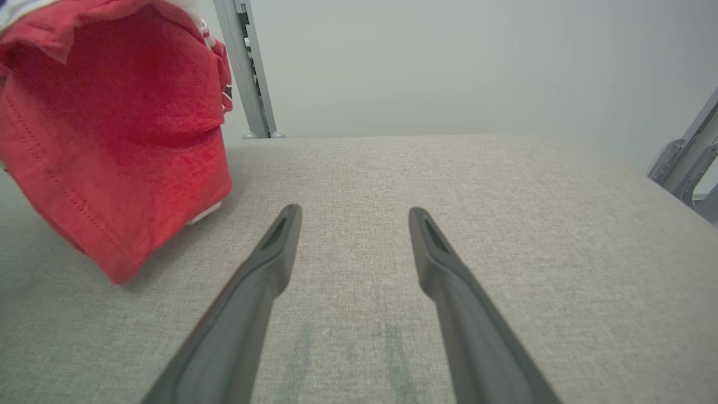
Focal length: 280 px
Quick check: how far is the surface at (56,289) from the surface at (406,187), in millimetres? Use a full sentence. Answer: The surface at (56,289) and the surface at (406,187) are 273 millimetres apart.
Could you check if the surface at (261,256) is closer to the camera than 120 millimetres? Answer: yes
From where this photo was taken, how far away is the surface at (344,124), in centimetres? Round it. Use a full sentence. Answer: The distance between the lens and the surface at (344,124) is 64 centimetres.
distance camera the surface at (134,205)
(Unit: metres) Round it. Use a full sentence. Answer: In this image, the depth of the surface at (134,205) is roughly 0.16 metres.
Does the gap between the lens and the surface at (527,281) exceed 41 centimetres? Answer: no
